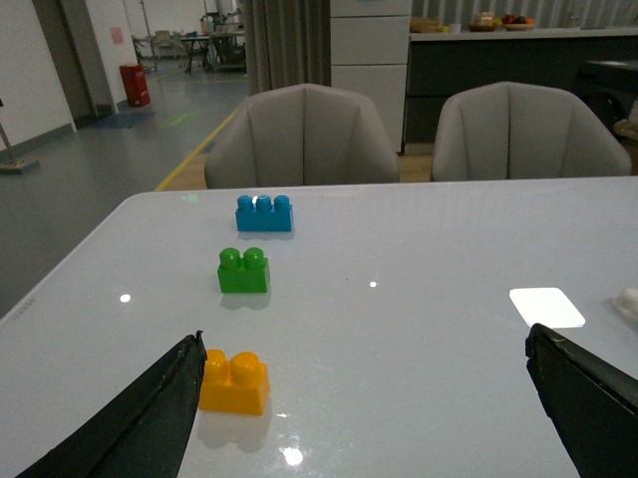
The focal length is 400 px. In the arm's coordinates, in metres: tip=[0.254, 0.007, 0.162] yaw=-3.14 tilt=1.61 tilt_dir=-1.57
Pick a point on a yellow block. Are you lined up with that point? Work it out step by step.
Yellow block: at (233, 383)
Going straight down, the gripper lands: below the picture
Gap right in the picture ~ -0.082 m
Gap up in the picture ~ 0.184 m
Picture right, in the arm's axes = (cos(yaw), sin(yaw)) = (cos(-3.14), sin(-3.14)) = (-1.000, -0.002)
Picture up, in the arm's axes = (-sin(yaw), cos(yaw)) = (0.002, -1.000)
Move = gap right * picture right + gap up * picture up = -0.082 * (-1.000, -0.002) + 0.184 * (0.002, -1.000) = (0.082, -0.184) m
Goal = tip + move = (0.254, 0.007) + (0.082, -0.184) = (0.336, -0.177) m
Length of the move = sqrt(0.082**2 + (-0.184)**2) = 0.201 m
Lined up (within 0.02 m)? 0.201 >= 0.02, so no
